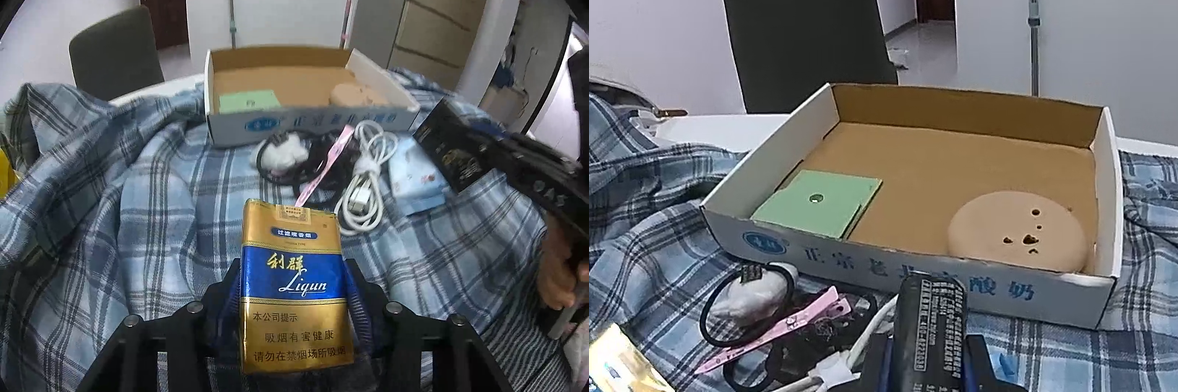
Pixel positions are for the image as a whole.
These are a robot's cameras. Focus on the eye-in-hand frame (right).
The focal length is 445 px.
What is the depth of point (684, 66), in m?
1.736
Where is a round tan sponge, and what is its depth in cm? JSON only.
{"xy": [1016, 231], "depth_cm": 24.9}
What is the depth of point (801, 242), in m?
0.234
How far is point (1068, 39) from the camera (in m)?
1.157
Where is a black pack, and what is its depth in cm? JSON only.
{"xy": [930, 387], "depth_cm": 9.8}
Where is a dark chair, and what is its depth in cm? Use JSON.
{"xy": [806, 26], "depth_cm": 93.1}
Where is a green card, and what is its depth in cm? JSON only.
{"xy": [817, 210], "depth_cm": 29.2}
